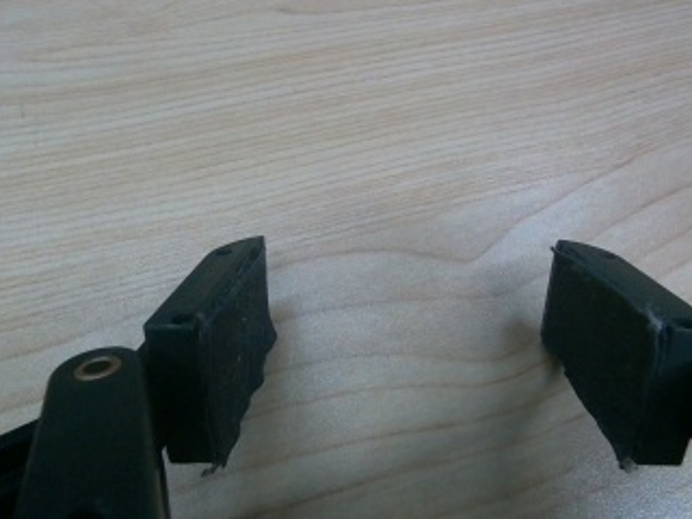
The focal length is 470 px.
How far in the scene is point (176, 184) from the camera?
0.14 metres

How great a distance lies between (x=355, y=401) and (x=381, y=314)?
2.4 centimetres

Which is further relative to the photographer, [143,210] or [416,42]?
[416,42]

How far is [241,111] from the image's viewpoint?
0.16 meters

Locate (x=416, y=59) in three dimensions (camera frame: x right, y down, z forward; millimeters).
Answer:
(26, -73, 170)

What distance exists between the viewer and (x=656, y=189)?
15.0cm

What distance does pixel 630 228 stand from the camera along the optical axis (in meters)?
0.14

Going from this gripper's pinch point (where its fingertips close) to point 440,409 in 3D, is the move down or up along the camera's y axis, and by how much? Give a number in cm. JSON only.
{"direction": "down", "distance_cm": 3.1}

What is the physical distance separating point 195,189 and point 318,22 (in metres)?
0.08

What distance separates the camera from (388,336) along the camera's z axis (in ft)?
0.42

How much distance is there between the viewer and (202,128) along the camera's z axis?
0.502 feet

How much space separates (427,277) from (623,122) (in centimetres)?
9.6

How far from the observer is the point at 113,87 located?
6.28 inches

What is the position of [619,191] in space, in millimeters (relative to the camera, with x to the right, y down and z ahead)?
(89, -22, 149)

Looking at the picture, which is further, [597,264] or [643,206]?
[643,206]

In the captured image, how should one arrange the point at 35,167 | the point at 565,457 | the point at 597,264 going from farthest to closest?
the point at 35,167 → the point at 565,457 → the point at 597,264

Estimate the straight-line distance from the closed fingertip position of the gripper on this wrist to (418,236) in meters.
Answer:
0.03

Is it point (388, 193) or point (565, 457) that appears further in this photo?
point (388, 193)

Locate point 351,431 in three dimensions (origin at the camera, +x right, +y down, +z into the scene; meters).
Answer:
(0.001, 0.043, 0.117)

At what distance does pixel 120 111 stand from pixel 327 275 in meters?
0.09

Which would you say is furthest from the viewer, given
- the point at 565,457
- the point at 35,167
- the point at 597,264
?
the point at 35,167

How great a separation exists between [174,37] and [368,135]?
81 mm

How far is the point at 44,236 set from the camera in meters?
0.13

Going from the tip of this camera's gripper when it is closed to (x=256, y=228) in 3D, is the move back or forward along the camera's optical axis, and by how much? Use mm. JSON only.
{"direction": "forward", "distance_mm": 25}

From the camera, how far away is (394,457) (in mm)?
115

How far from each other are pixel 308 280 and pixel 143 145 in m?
0.07

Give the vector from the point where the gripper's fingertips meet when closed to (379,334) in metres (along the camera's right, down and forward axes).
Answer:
(-0.005, 0.013, 0.014)
